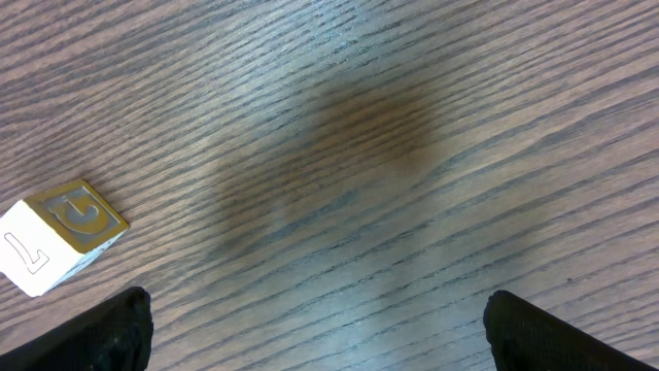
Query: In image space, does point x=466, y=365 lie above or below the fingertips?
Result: below
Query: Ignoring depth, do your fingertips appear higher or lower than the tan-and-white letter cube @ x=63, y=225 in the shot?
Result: lower
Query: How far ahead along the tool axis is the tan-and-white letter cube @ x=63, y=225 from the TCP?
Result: 3.5 cm
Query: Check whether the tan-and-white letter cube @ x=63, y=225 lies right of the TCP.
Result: no
